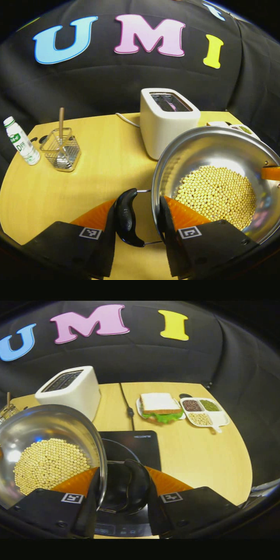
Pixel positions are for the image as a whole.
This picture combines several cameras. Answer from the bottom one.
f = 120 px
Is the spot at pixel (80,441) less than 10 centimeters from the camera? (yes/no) no
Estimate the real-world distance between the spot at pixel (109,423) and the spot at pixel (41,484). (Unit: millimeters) 247 millimeters
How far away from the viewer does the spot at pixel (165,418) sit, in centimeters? 30.8 centimeters
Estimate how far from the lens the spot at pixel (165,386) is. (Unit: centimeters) 48.6 centimeters
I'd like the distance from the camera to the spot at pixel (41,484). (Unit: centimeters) 11.0 centimeters
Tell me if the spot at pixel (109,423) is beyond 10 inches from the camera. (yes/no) yes
